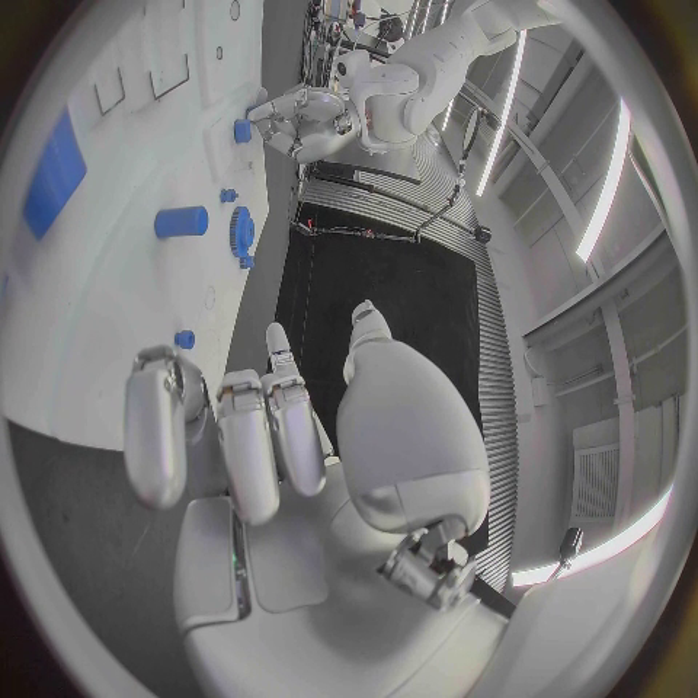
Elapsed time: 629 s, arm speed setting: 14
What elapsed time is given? 629 s
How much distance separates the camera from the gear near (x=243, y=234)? Roughly 23.7 cm
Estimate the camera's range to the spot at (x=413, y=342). Roughly 102.3 cm
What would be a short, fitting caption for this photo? Robot hands beside a work table
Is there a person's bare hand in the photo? No, none visible
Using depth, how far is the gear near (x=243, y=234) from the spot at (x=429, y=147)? Roughly 334.7 cm
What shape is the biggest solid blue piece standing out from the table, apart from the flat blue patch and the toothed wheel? A cylinder
